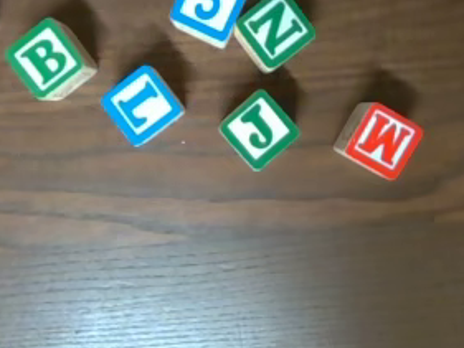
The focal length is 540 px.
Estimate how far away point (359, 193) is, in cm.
30.1
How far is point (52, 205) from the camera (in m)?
0.304
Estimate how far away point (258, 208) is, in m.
0.303
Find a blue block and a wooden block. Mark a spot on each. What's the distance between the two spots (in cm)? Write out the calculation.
Blue block: pixel (141, 103), depth: about 26.6 cm
Wooden block: pixel (378, 139), depth: about 26.6 cm
Difference in the image plane: about 11.9 cm
Depth difference = 26.6 - 26.6 = 0.0 cm
Straight-line distance = sqrt(difference in the image plane^2 + depth difference^2) = sqrt(11.9^2 + 0.0^2) = 11.9 cm
